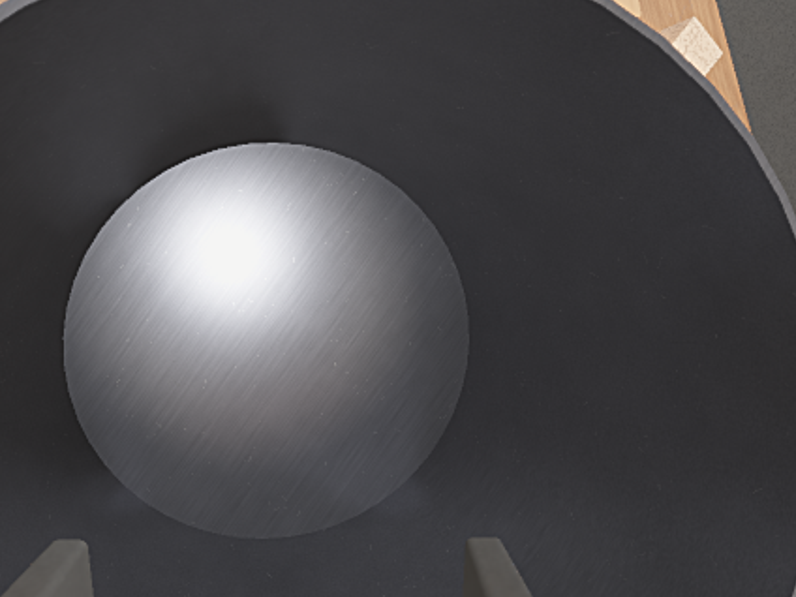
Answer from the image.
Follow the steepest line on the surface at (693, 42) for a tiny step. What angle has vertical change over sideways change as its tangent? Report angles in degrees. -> 0
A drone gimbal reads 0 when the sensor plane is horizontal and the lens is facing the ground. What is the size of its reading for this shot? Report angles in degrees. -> 19
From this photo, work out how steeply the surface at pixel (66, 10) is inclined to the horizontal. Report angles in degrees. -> 90
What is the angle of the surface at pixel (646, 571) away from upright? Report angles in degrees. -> 1
